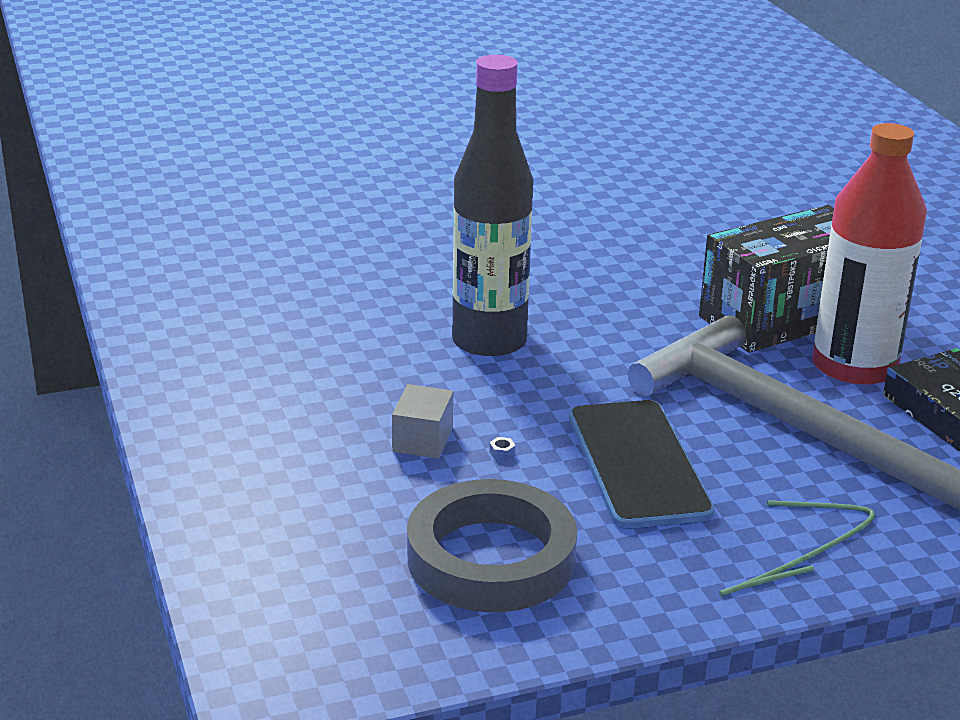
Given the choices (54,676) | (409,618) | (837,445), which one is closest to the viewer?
(409,618)

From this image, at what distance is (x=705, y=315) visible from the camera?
1313 millimetres

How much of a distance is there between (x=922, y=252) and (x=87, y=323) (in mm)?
727

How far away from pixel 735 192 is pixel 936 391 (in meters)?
0.41

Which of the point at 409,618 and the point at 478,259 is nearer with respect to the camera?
the point at 409,618

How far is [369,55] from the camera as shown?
6.007ft

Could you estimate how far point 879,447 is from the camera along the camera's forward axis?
3.682ft

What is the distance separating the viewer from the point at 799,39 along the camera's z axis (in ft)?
6.26

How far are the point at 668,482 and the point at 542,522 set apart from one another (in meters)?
0.11

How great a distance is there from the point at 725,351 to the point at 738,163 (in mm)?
391

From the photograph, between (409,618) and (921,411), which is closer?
(409,618)

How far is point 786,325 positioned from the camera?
1279 millimetres

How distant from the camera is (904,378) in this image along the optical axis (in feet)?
3.92

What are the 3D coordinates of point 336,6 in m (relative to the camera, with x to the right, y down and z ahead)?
(-0.176, -0.435, 1.976)

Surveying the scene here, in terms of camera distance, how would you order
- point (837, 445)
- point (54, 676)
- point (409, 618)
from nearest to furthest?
point (409, 618)
point (837, 445)
point (54, 676)

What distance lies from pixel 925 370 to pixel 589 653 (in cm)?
39.8

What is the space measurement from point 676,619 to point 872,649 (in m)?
1.42

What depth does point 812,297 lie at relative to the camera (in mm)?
1279

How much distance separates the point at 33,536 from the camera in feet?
8.20

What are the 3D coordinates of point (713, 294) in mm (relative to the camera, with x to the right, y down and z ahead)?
(188, -53, 1296)

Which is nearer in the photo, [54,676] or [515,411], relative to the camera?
[515,411]

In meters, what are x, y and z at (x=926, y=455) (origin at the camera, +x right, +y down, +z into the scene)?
(0.308, 0.066, 1.108)

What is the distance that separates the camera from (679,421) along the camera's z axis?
1186 millimetres
